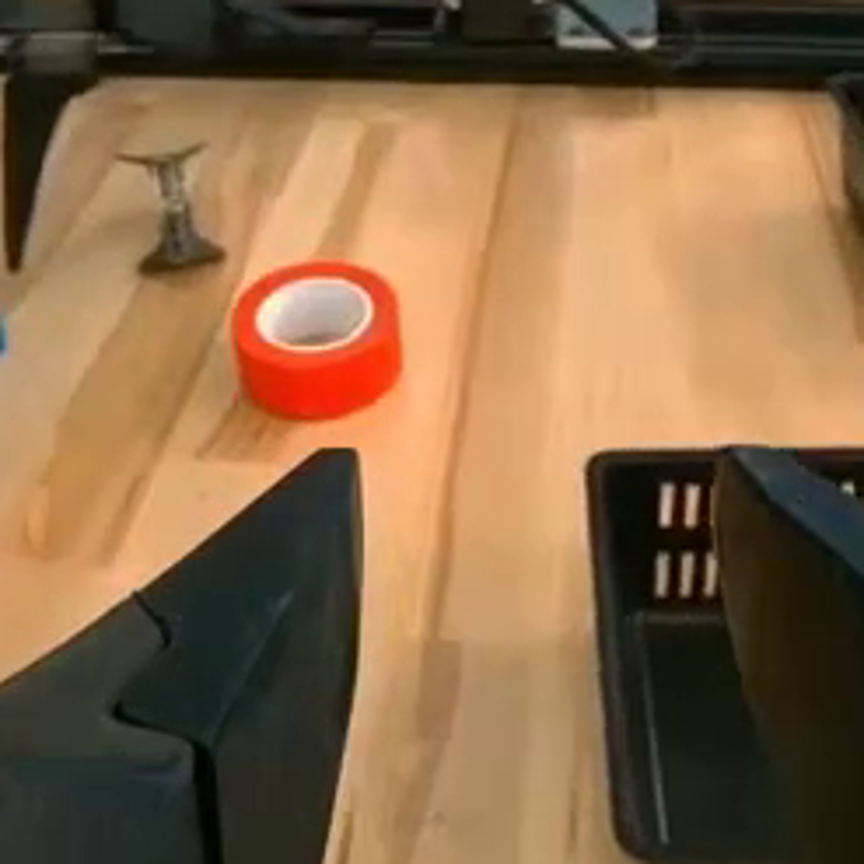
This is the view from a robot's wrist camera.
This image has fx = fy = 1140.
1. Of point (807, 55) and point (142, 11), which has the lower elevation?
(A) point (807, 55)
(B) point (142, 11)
(A) point (807, 55)
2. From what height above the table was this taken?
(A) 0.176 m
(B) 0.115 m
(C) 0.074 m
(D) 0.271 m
(D) 0.271 m
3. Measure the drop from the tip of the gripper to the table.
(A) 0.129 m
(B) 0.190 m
(B) 0.190 m
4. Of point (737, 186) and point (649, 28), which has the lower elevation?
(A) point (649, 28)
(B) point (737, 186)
(B) point (737, 186)
